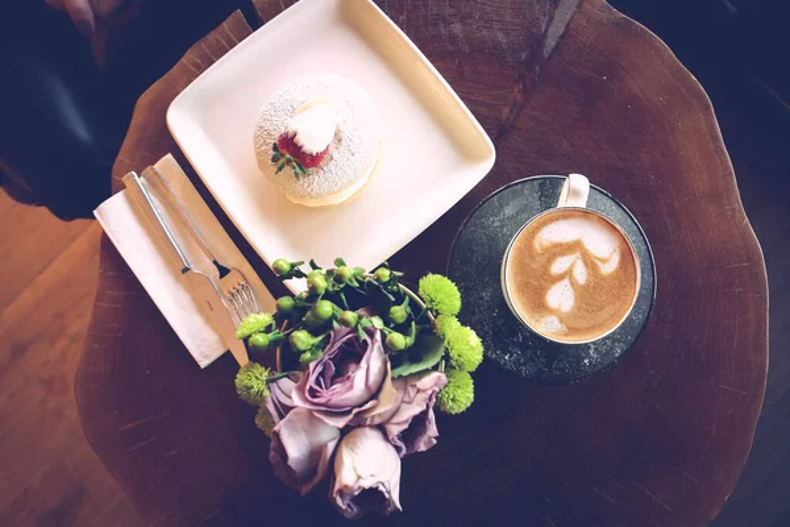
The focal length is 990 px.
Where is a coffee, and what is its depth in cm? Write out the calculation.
Position in the image: (572, 276)
Opposite edges: (527, 225), (616, 326)
Apparent span = √((616 - 527)² + (326 - 225)²) = 135 px
True span ≈ 9.2 cm
Depth = focal length × true span / apparent span = 990 × 9.2 / 135 = 67.5 cm
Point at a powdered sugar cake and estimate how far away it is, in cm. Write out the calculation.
Position in the image: (341, 148)
Opposite edges: (315, 75), (329, 204)
Apparent span = √((329 - 315)² + (204 - 75)²) = 130 px
True span ≈ 9.4 cm
Depth = focal length × true span / apparent span = 990 × 9.4 / 130 = 71.6 cm
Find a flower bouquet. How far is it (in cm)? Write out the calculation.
Position in the image: (357, 377)
Opposite edges: (299, 490), (428, 274)
Apparent span = √((428 - 299)² + (490 - 274)²) = 252 px
True span ≈ 14.4 cm
Depth = focal length × true span / apparent span = 990 × 14.4 / 252 = 56.6 cm
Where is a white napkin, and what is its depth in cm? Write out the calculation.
Position in the image: (167, 265)
Opposite edges: (144, 173), (225, 349)
Apparent span = √((225 - 144)² + (349 - 173)²) = 194 px
True span ≈ 14.4 cm
Depth = focal length × true span / apparent span = 990 × 14.4 / 194 = 73.5 cm
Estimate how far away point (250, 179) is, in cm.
75.5
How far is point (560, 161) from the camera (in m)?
0.750
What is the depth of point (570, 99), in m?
0.751
